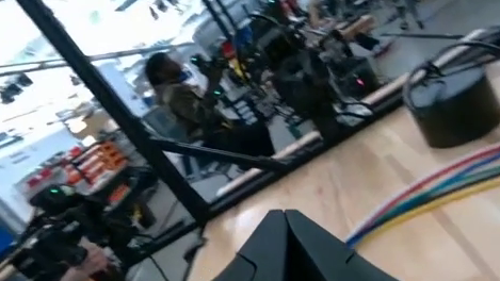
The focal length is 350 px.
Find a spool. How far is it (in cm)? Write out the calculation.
Position in the image: (451, 102)
Endpoints: (440, 76), (469, 141)
Apparent size = √((469 - 440)² + (141 - 76)²) = 71 px
Physical size ≈ 9.7 cm
Depth = focal length · physical size / apparent size = 350 · 9.7 / 71 = 47.8 cm
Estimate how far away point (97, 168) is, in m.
4.64
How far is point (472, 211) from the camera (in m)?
0.36
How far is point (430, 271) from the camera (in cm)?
33.2
